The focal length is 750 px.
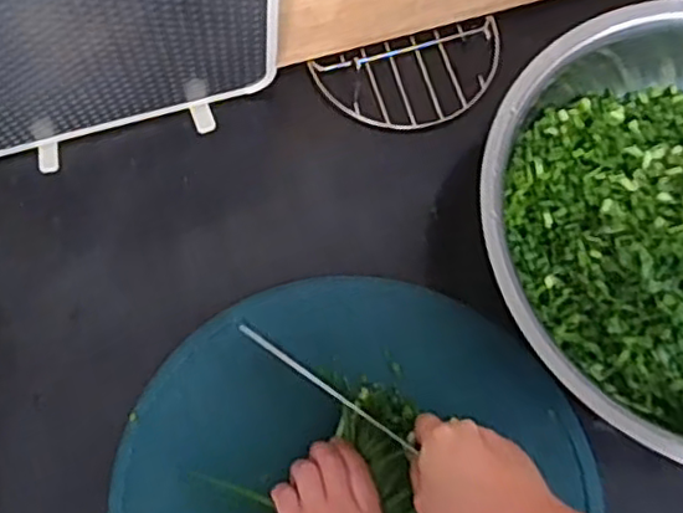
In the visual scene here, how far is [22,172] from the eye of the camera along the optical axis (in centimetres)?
62.8

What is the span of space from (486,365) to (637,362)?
0.348ft

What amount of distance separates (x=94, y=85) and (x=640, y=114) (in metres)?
0.454

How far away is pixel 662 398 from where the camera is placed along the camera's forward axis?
23.96 inches

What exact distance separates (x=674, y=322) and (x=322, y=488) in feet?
0.910

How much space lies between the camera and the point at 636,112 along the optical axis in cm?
66.6

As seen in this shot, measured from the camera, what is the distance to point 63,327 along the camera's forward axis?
1.986ft

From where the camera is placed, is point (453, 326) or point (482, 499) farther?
point (453, 326)

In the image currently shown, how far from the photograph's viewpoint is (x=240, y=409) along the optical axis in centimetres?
59.2

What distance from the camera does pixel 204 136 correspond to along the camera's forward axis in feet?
2.150

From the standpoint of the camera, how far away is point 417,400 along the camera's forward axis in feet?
2.035

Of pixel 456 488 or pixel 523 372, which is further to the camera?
pixel 523 372

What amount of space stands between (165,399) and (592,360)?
0.327 metres

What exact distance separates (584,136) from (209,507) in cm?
41.9

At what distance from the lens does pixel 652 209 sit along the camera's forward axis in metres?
0.603

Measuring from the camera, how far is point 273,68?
0.629 meters

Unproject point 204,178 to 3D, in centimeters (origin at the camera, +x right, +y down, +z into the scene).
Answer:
(-12.3, -7.0, 64.4)

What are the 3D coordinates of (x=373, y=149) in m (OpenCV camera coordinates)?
(0.025, -0.096, 0.667)

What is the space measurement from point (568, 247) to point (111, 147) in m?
0.388

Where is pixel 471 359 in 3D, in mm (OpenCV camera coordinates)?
(97, 78, 630)

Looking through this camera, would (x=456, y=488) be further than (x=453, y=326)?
No
